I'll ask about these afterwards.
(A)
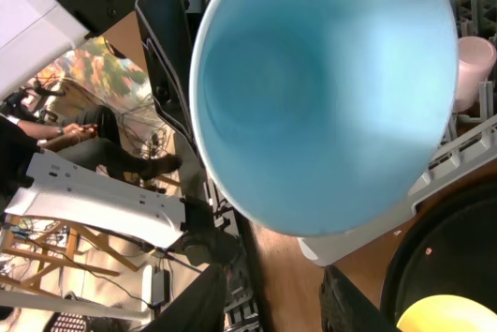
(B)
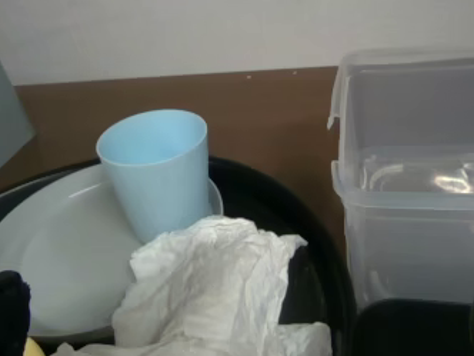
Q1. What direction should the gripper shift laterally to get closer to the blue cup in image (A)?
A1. right

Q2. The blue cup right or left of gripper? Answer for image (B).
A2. left

